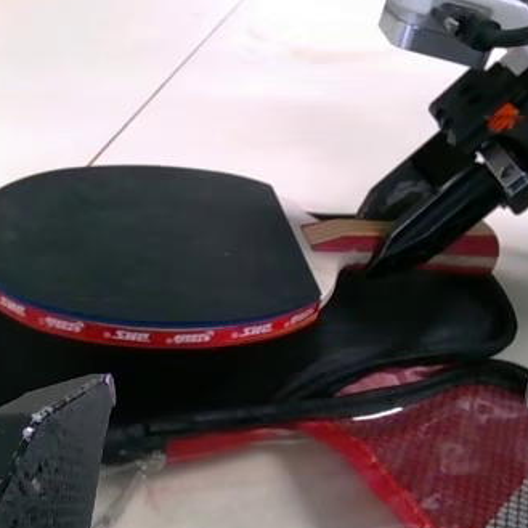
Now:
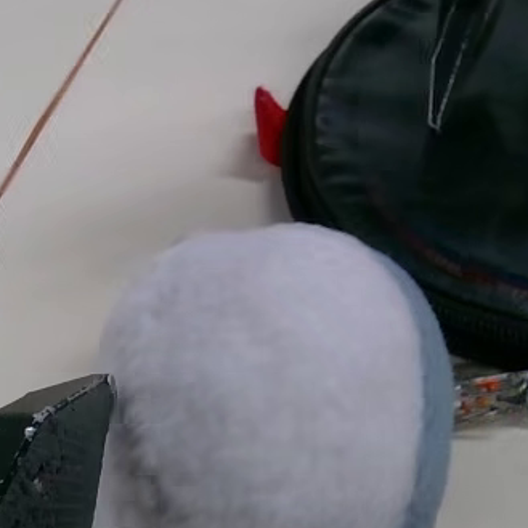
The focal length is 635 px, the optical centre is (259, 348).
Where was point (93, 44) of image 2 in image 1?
hidden
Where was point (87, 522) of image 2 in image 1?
on the gripper
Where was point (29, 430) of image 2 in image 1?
on the gripper
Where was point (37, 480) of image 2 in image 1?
on the gripper
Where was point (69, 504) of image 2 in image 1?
on the gripper
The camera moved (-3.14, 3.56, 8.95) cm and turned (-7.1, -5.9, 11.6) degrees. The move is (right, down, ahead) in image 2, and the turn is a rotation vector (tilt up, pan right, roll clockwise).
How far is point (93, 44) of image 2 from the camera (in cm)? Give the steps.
Match in image 1: hidden, so can't triangulate
Estimated depth ≈ 26.4 cm
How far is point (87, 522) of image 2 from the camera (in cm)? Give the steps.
Match in image 1: it moves with the camera, so can't triangulate
Estimated depth ≈ 8.8 cm
